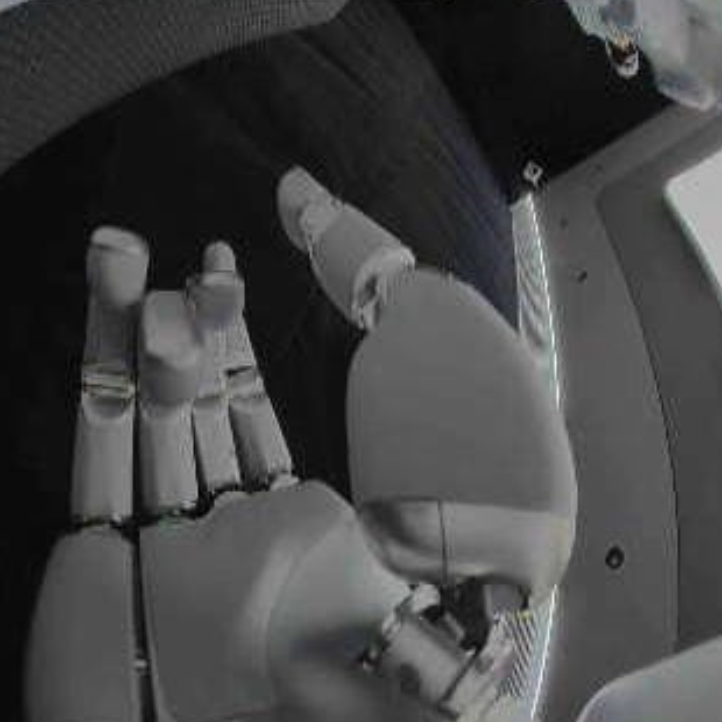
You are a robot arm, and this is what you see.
**From the camera, how far is the point at (50,126)? Tell me briefly.**
About 136 mm.

**does the point at (61,45) sit further than 50 mm away from the lens
(Y/N)**
Y

**Please report the distance between the lens and the point at (50,64). Tell me briefly.**
97 mm from the camera.

**Please report the distance between the lens and the point at (50,112). Tell me briefly.**
Roughly 126 mm from the viewpoint.

**Depth check: is the point at (292,22) in front of the point at (52,54) from the camera's point of view? (Y/N)**
N

**Estimate the distance between the camera and the point at (282,17). Answer in a sentence.**
I'd estimate 371 mm.

